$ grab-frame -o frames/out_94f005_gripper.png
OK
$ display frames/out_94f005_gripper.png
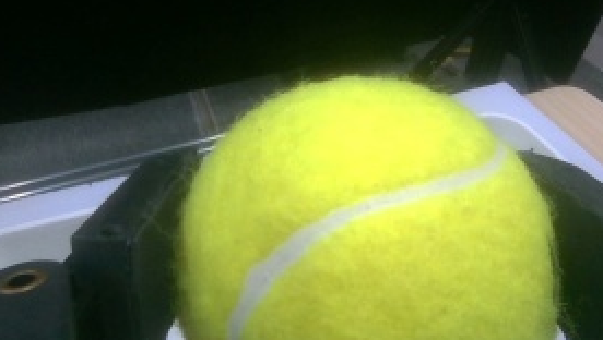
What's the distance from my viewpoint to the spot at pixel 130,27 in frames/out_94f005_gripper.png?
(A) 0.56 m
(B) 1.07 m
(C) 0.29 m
(B)
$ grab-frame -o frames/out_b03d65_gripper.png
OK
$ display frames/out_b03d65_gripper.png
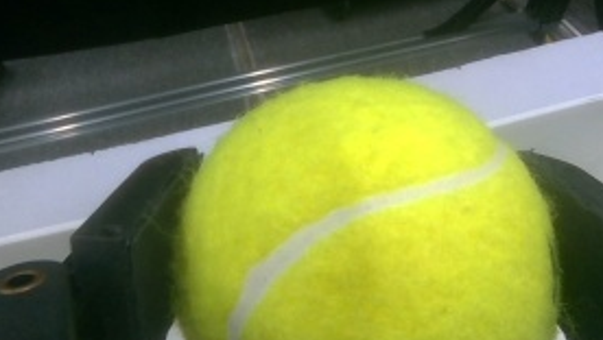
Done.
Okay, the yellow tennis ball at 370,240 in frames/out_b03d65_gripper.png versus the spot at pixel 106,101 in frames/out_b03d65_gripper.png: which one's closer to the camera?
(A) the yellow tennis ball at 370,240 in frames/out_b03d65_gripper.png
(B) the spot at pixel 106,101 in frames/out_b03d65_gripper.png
(A)
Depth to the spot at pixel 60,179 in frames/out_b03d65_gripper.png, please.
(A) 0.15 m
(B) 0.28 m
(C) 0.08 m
(B)
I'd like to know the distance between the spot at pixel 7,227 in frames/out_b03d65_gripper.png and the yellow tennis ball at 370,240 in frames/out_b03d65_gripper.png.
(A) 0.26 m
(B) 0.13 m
(A)
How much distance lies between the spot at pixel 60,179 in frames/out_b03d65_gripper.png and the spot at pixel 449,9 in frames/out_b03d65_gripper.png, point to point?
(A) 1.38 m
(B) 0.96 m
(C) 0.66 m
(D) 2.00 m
(A)
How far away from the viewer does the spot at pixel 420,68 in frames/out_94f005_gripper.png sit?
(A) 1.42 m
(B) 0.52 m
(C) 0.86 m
(A)
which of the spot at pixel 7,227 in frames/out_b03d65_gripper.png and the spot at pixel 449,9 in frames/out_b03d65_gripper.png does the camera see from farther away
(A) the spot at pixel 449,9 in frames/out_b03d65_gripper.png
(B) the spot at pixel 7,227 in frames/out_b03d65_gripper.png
(A)
